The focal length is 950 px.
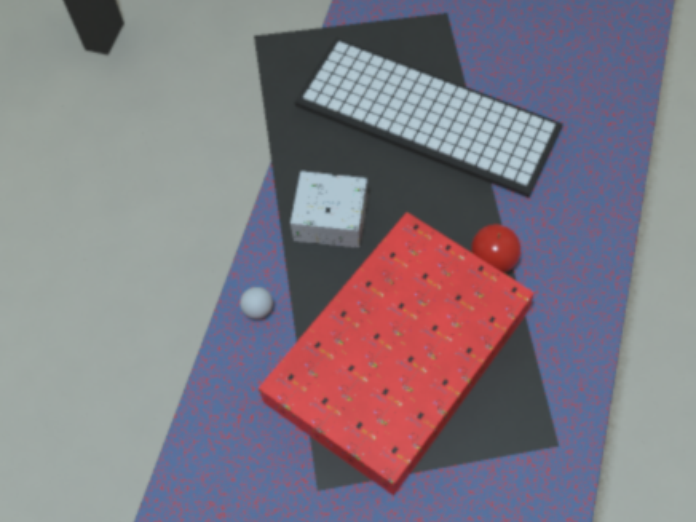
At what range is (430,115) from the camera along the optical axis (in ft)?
4.378

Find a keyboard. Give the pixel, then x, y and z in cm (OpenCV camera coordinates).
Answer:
(431, 117), at (11.8, -20.2, 133.3)

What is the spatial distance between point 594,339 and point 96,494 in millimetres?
1262

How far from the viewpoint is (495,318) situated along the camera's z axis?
3.758 ft

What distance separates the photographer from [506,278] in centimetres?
117.0

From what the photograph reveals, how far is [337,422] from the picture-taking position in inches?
43.12

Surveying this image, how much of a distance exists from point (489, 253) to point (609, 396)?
23.3cm

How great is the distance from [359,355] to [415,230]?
183 millimetres

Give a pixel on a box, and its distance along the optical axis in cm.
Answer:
(396, 351), 113.2 cm

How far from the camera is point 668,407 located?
2.069m

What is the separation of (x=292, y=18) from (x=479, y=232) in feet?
5.193

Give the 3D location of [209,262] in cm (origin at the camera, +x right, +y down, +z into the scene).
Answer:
(-32.2, 0.4, 229.2)

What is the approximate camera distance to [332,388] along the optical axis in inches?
43.87

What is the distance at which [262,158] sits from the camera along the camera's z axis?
7.948ft

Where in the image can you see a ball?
(256, 302)

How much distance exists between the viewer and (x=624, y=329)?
2.162 metres

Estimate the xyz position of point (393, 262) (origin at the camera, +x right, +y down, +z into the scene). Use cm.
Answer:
(5.7, 0.2, 118.7)
